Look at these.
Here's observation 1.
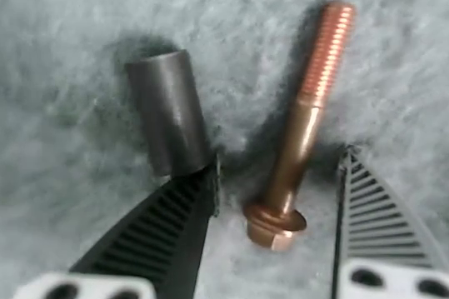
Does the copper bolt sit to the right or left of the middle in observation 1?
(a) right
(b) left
a

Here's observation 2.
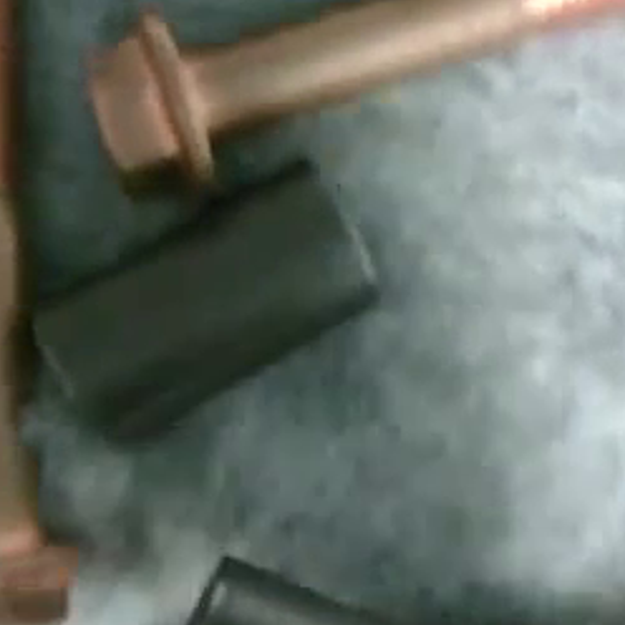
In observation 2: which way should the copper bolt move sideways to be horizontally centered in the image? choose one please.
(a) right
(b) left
a

